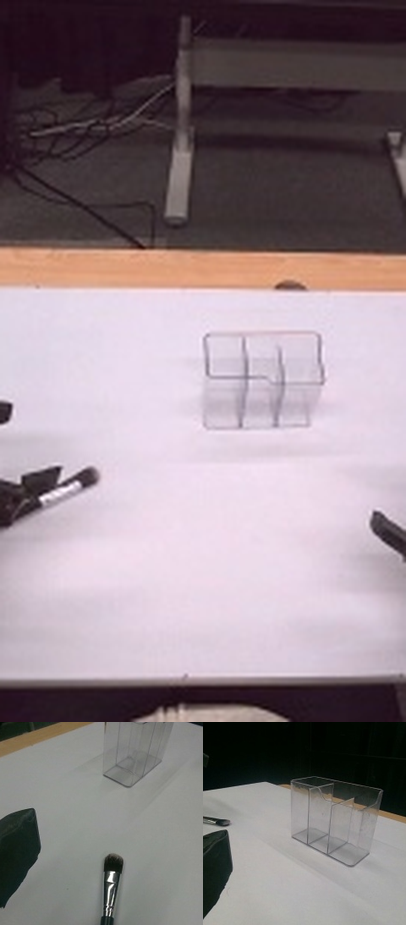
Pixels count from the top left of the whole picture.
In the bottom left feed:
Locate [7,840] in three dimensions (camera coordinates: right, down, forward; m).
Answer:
(-0.032, 0.006, 0.066)

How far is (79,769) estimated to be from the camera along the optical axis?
1.114 ft

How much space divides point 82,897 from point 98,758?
10.61 inches

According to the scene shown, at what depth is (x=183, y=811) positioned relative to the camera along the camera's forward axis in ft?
0.898

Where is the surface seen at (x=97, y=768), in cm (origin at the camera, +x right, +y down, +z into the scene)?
(-0.7, -10.3, 34.3)

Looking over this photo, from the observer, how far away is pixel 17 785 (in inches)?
11.87

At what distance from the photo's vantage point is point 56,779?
1.035 feet

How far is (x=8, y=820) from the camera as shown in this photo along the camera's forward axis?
75mm

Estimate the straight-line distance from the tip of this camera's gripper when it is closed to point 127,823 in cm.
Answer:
14.4

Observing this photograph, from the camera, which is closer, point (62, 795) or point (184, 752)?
point (62, 795)

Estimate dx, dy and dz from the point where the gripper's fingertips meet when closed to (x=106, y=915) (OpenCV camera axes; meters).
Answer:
(-0.012, 0.083, 0.059)

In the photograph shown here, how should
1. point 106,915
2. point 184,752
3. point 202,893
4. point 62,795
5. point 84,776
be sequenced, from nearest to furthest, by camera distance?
1. point 106,915
2. point 202,893
3. point 62,795
4. point 84,776
5. point 184,752

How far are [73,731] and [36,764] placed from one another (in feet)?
0.517

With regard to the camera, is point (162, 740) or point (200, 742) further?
point (200, 742)

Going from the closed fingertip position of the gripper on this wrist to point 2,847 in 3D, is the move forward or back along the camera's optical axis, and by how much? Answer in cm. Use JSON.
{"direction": "back", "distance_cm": 4.7}

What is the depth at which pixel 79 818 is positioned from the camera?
25.8 centimetres

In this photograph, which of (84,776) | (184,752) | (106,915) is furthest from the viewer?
(184,752)

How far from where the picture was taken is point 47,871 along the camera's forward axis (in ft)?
0.673

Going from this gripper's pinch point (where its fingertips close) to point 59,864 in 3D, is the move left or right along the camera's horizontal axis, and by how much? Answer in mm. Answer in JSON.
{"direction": "left", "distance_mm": 64}

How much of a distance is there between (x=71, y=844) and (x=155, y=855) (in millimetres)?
104

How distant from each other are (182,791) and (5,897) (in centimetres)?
30.5

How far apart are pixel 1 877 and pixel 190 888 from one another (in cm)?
19.3

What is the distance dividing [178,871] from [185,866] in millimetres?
12

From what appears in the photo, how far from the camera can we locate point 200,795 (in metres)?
0.299

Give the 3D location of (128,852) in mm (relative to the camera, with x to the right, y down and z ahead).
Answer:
(33, 36, 223)

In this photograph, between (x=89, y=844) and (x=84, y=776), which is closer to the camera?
(x=89, y=844)

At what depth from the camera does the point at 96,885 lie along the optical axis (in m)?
0.195
